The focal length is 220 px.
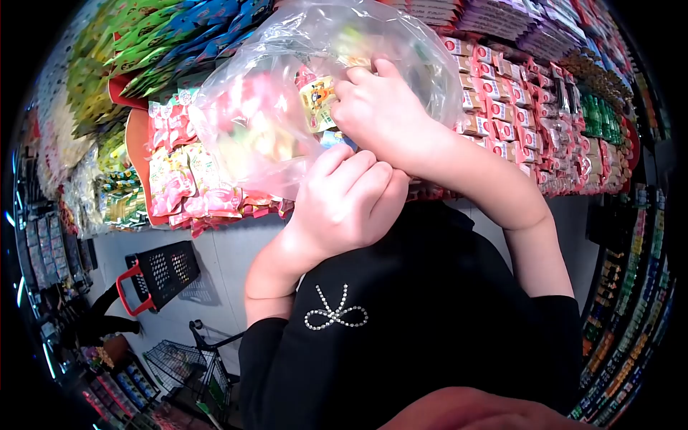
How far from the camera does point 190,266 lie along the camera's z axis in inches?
55.65

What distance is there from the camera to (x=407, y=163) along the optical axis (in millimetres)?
165

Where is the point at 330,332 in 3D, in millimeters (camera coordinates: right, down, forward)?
(-14, 103, 183)

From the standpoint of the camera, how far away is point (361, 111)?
0.507 feet

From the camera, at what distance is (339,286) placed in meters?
0.214

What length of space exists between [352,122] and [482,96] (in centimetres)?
24.5

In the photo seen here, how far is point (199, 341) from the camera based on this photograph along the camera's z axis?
1.410 meters

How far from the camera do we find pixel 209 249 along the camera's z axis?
1506 millimetres

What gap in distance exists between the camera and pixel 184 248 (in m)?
1.409

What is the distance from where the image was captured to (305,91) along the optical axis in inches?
9.91

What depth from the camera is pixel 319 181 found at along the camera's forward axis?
5.97 inches

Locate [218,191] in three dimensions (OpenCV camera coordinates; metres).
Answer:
(-0.189, -0.044, 0.287)

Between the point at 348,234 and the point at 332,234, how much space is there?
0.013 meters

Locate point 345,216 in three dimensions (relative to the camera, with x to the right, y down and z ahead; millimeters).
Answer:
(0, -3, 142)
